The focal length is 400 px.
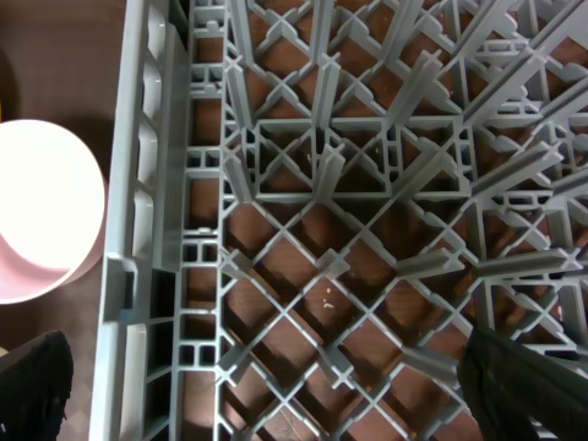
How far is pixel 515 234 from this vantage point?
0.278 meters

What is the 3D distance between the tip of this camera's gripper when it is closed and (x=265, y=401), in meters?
0.190

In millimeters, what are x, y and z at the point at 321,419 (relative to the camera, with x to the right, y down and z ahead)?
(18, 131, 264)

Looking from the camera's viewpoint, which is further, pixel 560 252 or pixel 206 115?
pixel 206 115

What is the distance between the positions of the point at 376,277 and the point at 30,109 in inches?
11.70

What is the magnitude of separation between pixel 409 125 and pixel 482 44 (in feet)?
0.241

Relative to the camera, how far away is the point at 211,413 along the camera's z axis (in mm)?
259

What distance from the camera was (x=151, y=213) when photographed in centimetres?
22.1

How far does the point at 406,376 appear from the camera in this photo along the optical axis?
26.9 centimetres

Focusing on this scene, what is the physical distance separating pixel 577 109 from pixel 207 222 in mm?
254

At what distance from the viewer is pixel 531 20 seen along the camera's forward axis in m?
0.304

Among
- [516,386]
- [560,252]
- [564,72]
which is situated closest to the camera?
[516,386]

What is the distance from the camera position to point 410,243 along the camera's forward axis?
0.924ft

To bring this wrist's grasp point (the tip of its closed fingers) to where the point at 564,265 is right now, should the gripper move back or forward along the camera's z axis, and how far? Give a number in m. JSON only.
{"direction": "forward", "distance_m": 0.099}

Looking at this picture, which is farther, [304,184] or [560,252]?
[304,184]

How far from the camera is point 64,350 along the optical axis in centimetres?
8.8

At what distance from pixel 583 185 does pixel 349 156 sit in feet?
0.463

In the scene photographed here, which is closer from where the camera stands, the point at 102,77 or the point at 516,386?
the point at 516,386

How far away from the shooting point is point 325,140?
283 millimetres

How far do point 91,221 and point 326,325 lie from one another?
182 mm

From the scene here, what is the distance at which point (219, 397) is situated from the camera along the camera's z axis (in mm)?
249

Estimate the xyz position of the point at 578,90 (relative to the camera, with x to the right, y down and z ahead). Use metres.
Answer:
(0.174, -0.080, 0.258)

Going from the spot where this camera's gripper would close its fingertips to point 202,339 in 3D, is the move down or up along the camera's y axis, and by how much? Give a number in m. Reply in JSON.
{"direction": "down", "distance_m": 0.044}

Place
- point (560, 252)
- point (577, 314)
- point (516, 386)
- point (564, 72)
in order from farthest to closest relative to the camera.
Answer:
point (564, 72), point (577, 314), point (560, 252), point (516, 386)

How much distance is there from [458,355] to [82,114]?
1.065 feet

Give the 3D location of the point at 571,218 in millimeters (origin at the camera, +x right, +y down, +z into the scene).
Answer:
(188, -1, 286)

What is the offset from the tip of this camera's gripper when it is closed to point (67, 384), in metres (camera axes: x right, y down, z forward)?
(-0.046, 0.005, -0.004)
